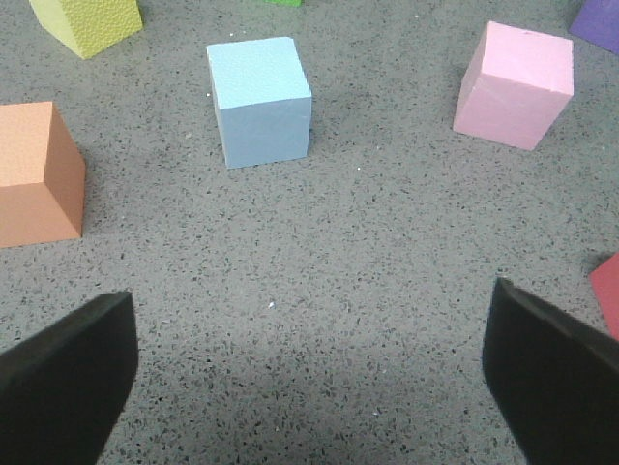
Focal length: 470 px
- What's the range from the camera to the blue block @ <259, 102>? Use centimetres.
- 29.5 cm
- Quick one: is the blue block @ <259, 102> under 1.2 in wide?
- no
